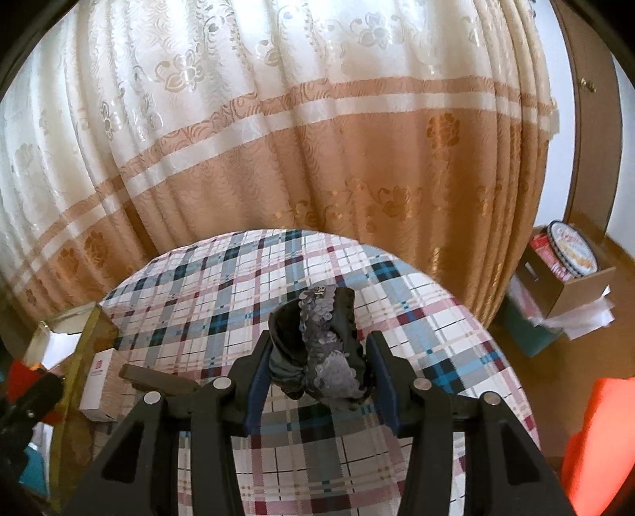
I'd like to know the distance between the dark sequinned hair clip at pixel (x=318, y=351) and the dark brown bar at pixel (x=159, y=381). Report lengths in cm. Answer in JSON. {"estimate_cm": 14.3}
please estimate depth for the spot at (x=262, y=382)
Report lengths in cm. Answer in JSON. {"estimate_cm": 8.7}
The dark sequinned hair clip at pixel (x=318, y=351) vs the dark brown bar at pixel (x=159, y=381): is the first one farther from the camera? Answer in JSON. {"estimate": false}
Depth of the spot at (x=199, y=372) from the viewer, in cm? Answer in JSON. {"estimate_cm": 17.8}
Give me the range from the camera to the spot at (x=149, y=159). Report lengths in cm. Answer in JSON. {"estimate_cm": 29.4}
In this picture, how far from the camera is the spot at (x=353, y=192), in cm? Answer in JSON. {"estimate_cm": 42.5}
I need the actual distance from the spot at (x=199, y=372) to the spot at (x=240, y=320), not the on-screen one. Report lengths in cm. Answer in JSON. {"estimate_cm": 6.2}
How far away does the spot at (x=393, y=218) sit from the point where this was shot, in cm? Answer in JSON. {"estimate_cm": 48.9}
